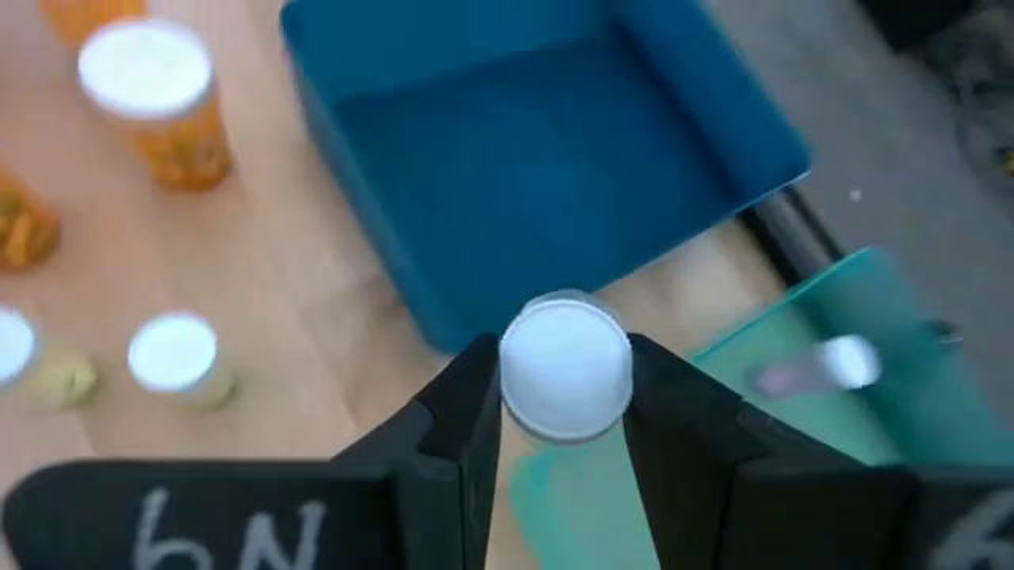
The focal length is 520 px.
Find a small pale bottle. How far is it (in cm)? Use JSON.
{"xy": [175, 358], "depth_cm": 17.1}
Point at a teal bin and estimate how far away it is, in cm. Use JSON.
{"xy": [916, 420], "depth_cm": 31.3}
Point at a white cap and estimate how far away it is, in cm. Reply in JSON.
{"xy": [146, 68], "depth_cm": 19.8}
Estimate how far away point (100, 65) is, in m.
0.194
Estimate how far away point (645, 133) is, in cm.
36.9
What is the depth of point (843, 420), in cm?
33.1
